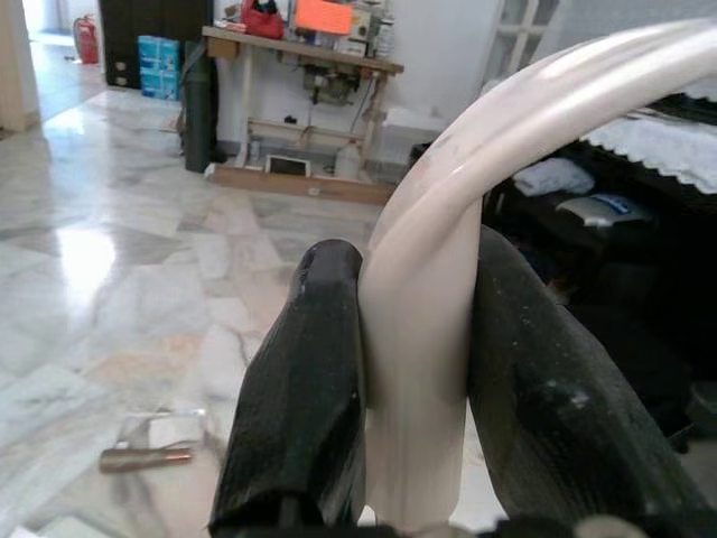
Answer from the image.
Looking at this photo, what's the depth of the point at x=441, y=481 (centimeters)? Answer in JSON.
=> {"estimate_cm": 9}
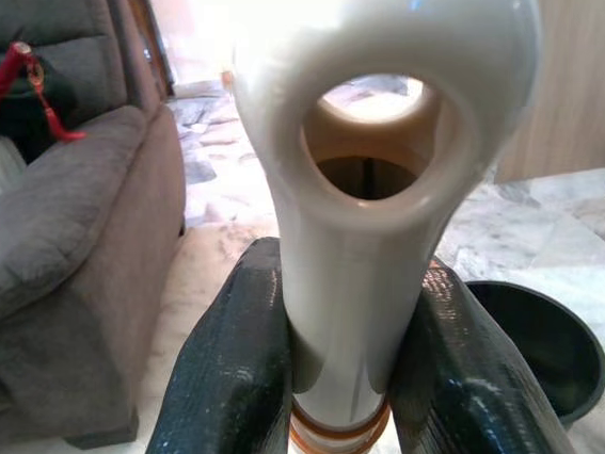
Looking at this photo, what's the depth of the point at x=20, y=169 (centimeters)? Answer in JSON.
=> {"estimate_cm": 96}
